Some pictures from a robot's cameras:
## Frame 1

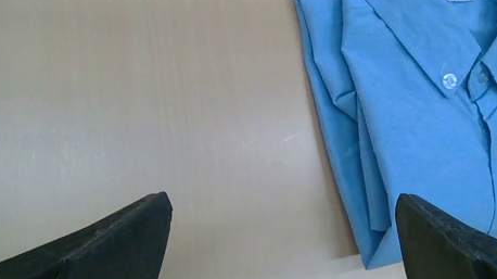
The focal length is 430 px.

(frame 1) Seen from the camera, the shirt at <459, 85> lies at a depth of 32 centimetres.
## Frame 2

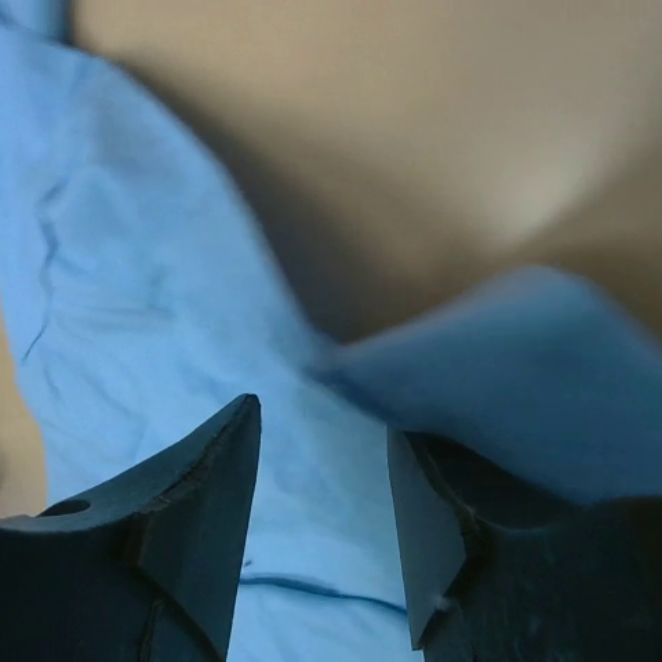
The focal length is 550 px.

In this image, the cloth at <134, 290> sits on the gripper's left.
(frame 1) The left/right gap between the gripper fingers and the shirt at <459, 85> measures 13 centimetres to the right.
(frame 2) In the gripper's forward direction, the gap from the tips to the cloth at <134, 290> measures 6 centimetres.
